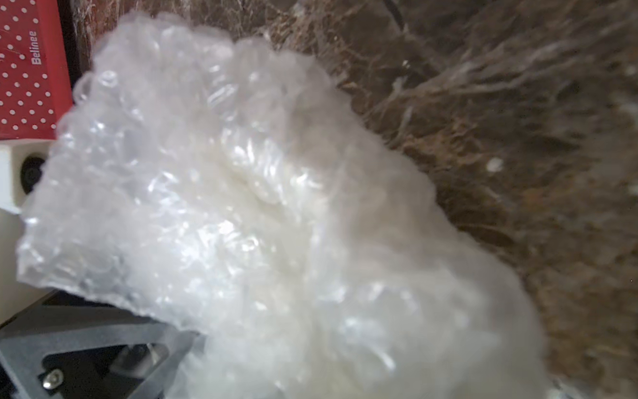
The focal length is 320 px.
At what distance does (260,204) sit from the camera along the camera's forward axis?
6.7cm

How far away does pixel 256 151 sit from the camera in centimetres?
6.4

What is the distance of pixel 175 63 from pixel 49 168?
36mm

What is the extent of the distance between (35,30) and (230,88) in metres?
0.569

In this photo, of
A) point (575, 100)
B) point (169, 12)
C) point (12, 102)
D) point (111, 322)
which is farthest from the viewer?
point (12, 102)

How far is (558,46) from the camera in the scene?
0.307 feet

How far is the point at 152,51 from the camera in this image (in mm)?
70

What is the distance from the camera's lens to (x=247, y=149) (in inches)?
2.55

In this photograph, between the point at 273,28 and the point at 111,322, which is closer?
the point at 111,322

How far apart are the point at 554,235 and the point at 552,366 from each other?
0.035m

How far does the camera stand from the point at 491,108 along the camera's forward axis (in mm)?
105

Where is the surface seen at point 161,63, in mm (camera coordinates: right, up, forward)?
(-35, 28, 69)

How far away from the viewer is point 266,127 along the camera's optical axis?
0.212ft

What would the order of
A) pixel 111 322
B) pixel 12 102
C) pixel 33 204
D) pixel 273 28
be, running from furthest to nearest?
pixel 12 102, pixel 273 28, pixel 111 322, pixel 33 204

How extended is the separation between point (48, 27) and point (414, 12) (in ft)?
1.829

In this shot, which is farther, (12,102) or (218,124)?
(12,102)

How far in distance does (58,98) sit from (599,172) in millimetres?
593

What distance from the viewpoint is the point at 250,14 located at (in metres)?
0.171

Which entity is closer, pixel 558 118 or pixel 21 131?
pixel 558 118

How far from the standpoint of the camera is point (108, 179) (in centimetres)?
6.5

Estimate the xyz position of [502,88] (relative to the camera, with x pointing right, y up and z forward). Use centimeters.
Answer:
(5.0, 2.8, 10.2)

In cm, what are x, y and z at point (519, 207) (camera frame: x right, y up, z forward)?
(5.5, -0.3, 10.3)

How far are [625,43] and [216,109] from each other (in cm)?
9.1
